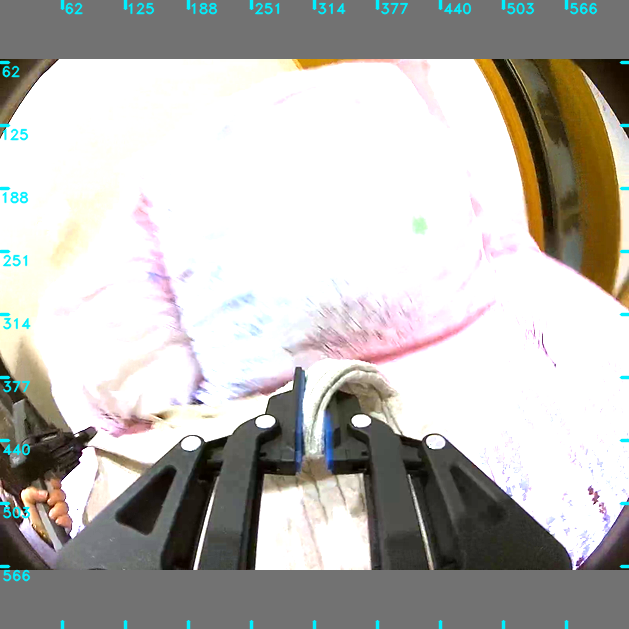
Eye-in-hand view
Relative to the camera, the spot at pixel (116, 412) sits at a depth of 28.2 centimetres.
